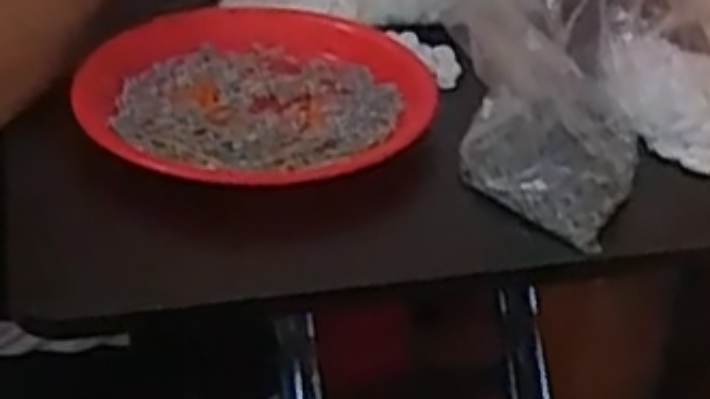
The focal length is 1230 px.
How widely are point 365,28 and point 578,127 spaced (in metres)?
0.251

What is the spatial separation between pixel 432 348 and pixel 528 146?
0.662 ft

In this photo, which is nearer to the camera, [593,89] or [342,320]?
[593,89]

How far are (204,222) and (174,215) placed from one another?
20 millimetres

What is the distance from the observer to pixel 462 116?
80.1 cm

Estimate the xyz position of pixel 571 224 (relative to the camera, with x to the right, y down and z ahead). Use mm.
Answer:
(131, 15, 748)

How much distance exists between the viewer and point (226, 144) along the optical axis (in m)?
0.828

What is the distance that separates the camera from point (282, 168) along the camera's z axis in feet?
2.585

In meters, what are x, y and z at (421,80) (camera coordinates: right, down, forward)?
(0.049, -0.087, 0.908)

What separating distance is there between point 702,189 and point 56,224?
43.5cm

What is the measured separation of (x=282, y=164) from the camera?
79.3cm

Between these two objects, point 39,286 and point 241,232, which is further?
point 39,286

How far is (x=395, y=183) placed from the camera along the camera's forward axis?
81.0 centimetres

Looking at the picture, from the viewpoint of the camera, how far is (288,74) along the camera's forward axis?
920 mm

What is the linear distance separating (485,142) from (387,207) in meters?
0.076

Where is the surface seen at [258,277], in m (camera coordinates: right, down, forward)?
(-0.066, 0.054, 0.846)

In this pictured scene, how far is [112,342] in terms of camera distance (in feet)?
3.449

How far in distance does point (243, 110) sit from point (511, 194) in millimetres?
215

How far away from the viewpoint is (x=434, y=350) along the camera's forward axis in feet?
3.056

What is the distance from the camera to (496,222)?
836mm

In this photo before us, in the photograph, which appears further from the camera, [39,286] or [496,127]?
[39,286]
